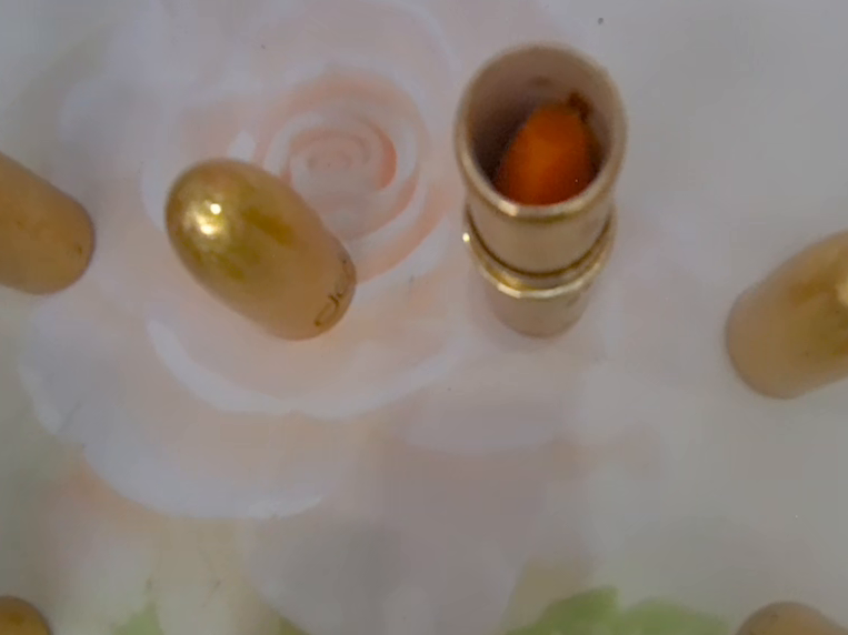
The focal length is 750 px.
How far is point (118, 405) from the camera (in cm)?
13.0
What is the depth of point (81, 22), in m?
0.14
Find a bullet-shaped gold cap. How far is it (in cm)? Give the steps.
Location: (253, 241)
Edge pixels: (214, 294), (306, 202)
Size in the image = sqrt((306 - 214)^2 + (294 - 202)^2) = 130 px
Physical size ≈ 1.7 cm
Distance from the camera = focal length * physical size / size in the image = 750 * 1.7 / 130 = 9.8 cm
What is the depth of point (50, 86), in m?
0.13
